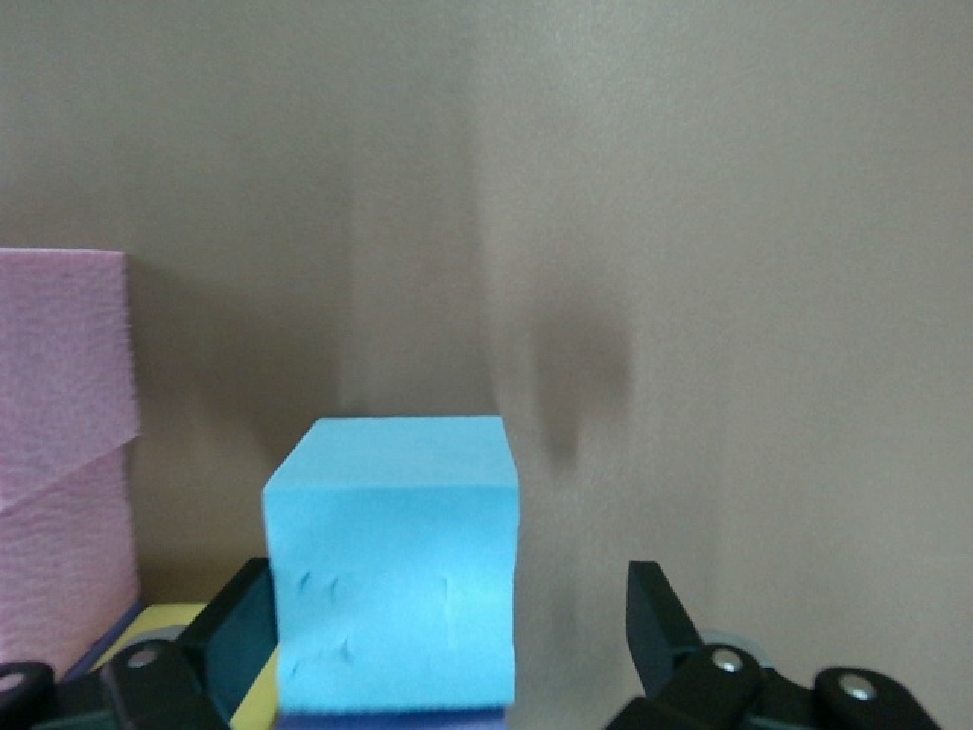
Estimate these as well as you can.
[request] left or right for the pink block @ (69,581)
[reply] left
[request] left or right for the light blue block @ (393,513)
[reply] left
[request] Does the hand have to go higher or lower in its camera image to point at the light blue block @ (393,513)?
[reply] up
